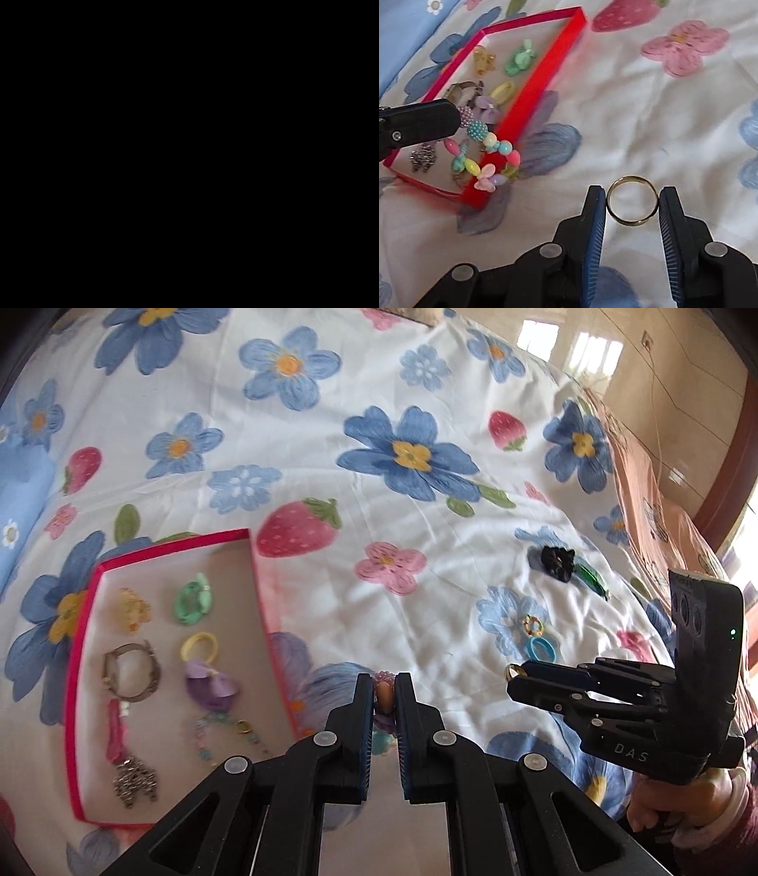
the red jewelry tray seen at [554, 59] z distance from camera (mm) ... 325
which farther the surface at [555, 91] vs the surface at [437, 86] ... surface at [437, 86]
Distance (the red jewelry tray seen at [554, 59], the surface at [567, 33]) (mm) ... 44
camera range to the surface at [650, 257] (mm) ... 153
